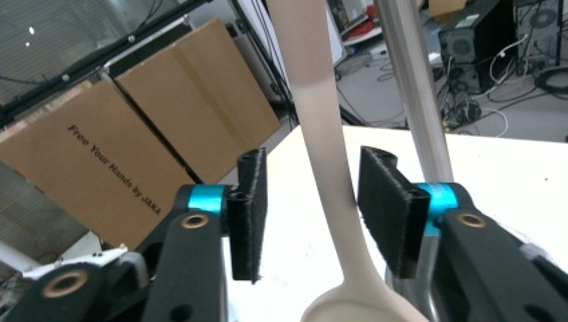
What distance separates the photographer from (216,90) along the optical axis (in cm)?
195.8

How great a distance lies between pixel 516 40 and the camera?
1.38 m

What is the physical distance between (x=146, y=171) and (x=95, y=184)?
0.28 metres

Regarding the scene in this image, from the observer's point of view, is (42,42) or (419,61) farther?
(42,42)

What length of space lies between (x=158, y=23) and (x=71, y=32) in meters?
1.68

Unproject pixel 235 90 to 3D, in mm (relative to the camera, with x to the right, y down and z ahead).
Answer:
(-342, -492, 2039)

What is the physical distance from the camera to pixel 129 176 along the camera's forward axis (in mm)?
1762

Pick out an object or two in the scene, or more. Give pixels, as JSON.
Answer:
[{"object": "handle", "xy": [320, 121]}]

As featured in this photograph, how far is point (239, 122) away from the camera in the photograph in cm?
209.4

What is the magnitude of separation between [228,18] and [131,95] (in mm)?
923

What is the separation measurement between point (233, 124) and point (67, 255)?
1.69 meters

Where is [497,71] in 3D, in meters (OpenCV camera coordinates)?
(1.087, -0.452, 1.466)

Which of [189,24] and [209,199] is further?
[189,24]

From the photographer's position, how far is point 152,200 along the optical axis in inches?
73.39

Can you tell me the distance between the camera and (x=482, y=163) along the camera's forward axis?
1.219 ft

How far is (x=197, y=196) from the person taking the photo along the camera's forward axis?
0.262 feet

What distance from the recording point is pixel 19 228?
219.9cm

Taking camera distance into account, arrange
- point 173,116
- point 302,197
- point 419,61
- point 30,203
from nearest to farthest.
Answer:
point 419,61, point 302,197, point 173,116, point 30,203
